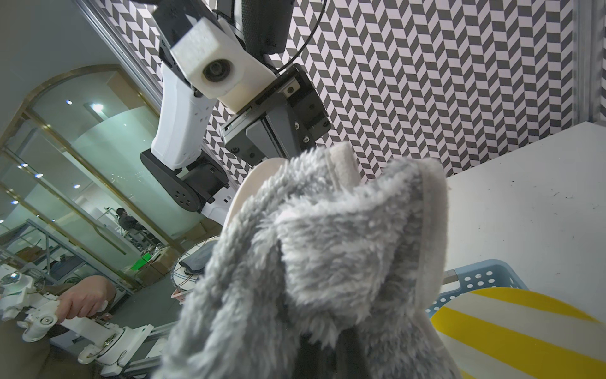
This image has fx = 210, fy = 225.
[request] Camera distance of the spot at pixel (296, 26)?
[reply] Somewhere near 50.6 centimeters.
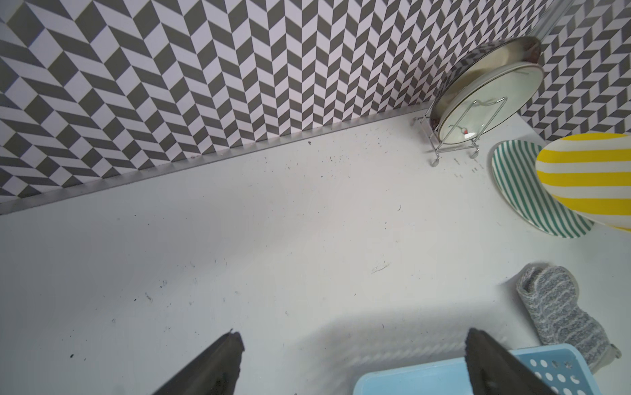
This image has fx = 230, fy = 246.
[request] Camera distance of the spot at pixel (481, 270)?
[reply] Somewhere near 36.9 centimeters.
